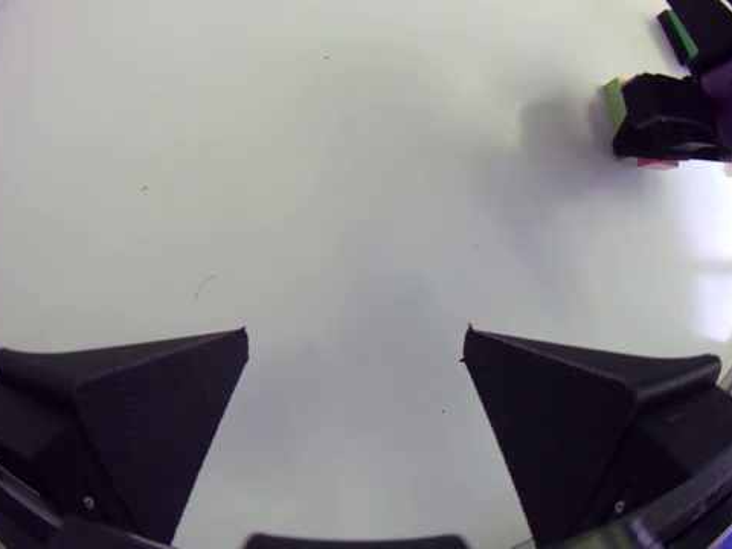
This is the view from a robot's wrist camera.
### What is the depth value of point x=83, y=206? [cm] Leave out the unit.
18.9

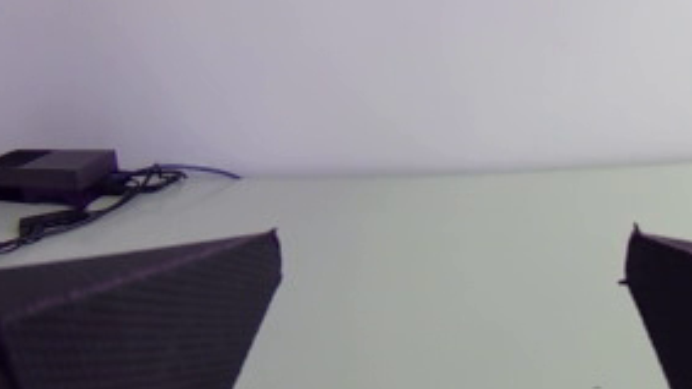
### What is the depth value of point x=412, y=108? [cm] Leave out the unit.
77.9

